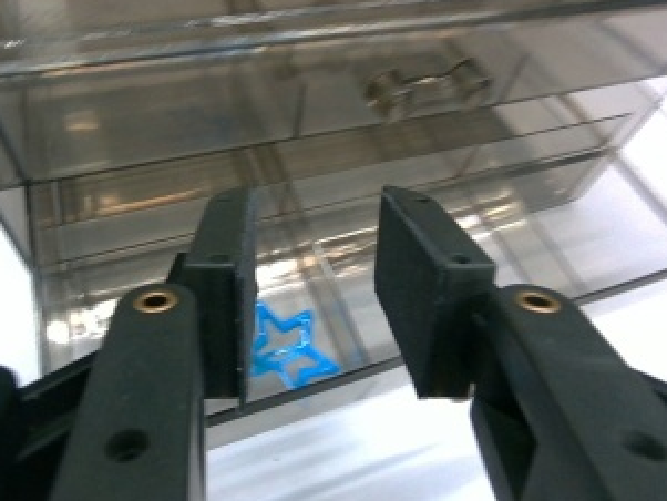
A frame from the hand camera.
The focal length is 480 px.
<question>In the actual world, the surface at x=5, y=225 is how far from the surface at x=295, y=65, in mm? Return JSON.</question>
<answer>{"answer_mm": 88}</answer>
<question>is the surface at x=5, y=225 further away than 53 mm from cam
Return JSON.</question>
<answer>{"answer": true}</answer>
<question>Tell me: the surface at x=654, y=72 or the surface at x=74, y=158, which is nearer the camera? Return JSON.</question>
<answer>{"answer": "surface at x=74, y=158"}</answer>
<question>Say the depth of the surface at x=515, y=47. (in mm) Return JSON.</question>
<answer>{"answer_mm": 146}</answer>
<question>How far apart, point to point, are the surface at x=382, y=451 and the surface at x=357, y=275, in mm? Return JSON.</question>
<answer>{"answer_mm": 70}</answer>
<question>Out of the surface at x=357, y=275 and the surface at x=382, y=451, which one is the farther away? Return JSON.</question>
<answer>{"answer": "surface at x=357, y=275"}</answer>
<question>Tell me how far into the scene the surface at x=295, y=65 sits, measured from the camera. (in mm) Return JSON.</question>
<answer>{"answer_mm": 119}</answer>
